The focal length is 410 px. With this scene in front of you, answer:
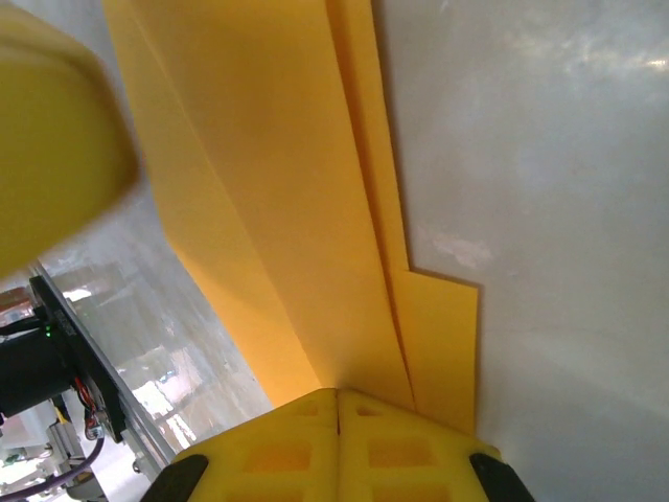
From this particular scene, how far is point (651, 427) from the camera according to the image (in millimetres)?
49

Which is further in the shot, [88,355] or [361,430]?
[88,355]

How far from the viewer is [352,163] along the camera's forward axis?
6.4 cm

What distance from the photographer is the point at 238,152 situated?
8.5 centimetres

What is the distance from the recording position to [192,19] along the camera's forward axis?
0.080 metres

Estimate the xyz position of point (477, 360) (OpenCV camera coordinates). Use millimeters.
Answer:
(22, 16, 64)

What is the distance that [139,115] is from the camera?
11.6 centimetres

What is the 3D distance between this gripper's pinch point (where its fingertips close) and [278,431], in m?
0.025

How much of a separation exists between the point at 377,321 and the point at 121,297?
0.179 m

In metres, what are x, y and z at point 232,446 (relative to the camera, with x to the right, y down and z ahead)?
(-0.017, 0.031, 0.067)

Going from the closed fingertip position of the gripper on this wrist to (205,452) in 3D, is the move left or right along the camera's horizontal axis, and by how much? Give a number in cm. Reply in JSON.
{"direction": "left", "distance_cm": 2.1}

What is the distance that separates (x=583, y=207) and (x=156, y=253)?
0.141 meters

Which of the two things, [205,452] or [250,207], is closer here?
[205,452]

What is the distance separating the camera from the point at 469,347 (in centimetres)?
6.3

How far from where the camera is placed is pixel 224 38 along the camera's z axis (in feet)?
0.245

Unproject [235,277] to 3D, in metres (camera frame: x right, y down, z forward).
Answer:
(-0.026, 0.006, 0.107)

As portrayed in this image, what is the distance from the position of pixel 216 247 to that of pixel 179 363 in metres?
0.088

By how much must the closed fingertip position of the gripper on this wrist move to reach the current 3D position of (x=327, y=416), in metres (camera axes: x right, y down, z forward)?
(-0.002, -0.005, -0.017)

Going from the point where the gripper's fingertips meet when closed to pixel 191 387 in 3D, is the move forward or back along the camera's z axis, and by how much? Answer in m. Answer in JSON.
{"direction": "forward", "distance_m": 0.079}

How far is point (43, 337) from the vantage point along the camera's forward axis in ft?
1.167

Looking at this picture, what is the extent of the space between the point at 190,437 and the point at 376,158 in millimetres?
191

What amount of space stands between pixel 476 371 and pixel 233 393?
0.099 metres

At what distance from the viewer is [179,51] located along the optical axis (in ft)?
0.286

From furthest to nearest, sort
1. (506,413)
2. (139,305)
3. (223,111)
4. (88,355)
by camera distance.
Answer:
(88,355), (139,305), (223,111), (506,413)

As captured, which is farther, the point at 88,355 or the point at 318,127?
the point at 88,355

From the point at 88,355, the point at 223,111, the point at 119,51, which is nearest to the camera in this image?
the point at 223,111

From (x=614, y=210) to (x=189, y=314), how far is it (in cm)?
13.3
